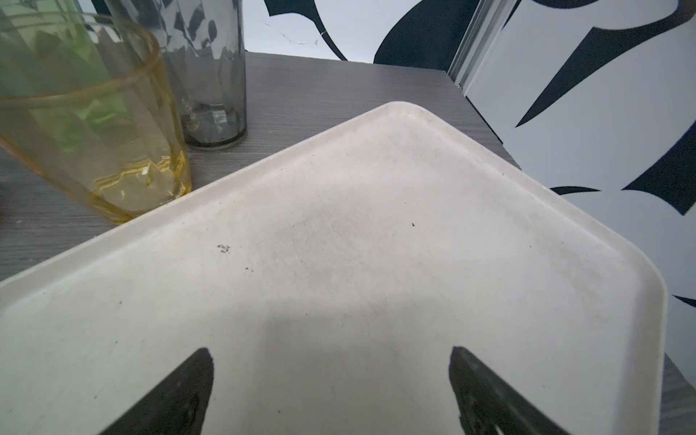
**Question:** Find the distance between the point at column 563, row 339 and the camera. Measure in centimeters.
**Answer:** 16.0 cm.

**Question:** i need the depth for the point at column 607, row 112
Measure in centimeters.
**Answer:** 25.7 cm.

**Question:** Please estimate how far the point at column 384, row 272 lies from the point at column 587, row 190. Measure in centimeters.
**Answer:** 27.7 cm.

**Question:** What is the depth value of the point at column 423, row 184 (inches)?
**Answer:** 9.1 in.

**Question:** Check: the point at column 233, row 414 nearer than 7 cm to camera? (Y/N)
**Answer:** N.

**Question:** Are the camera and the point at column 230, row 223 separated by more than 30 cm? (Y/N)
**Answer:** N.

